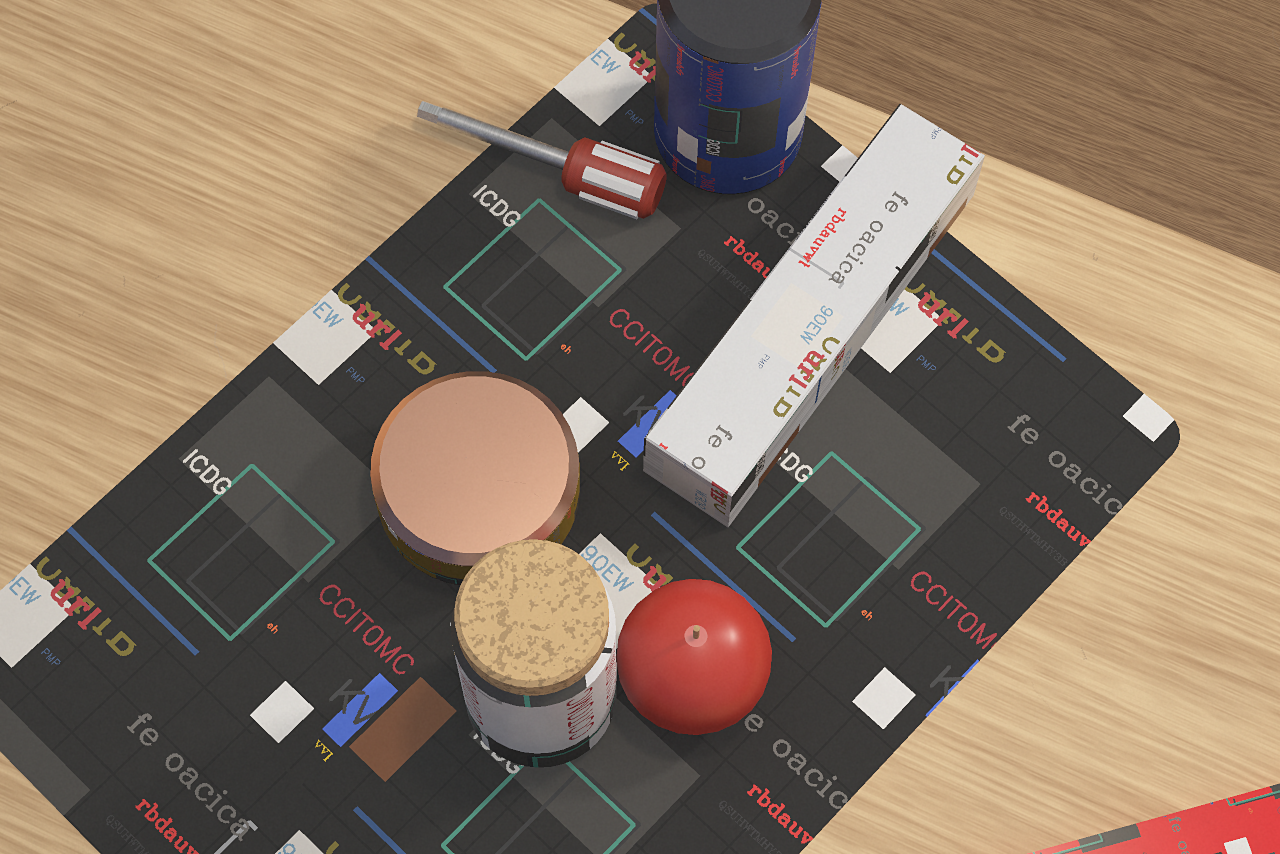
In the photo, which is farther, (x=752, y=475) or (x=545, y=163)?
(x=545, y=163)

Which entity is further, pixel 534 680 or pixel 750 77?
pixel 750 77

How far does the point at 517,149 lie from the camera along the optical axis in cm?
108.6

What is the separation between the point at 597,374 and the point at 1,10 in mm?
325

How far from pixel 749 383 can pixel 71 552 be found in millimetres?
290

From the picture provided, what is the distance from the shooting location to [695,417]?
3.327 ft

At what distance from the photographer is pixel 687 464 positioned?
3.302 feet

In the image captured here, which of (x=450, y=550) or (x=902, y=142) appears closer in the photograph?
(x=450, y=550)

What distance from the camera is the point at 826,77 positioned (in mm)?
2019

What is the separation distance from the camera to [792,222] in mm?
1091

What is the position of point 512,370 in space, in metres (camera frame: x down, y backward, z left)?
(-0.024, -1.064, 0.055)

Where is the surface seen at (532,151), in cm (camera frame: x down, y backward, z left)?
(-12.0, -108.4, 4.7)

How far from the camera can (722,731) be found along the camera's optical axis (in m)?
1.01

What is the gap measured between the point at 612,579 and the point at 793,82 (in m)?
0.22

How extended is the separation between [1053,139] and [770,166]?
3.181 feet

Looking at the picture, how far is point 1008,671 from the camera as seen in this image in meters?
1.02

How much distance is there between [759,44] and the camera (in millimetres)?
984
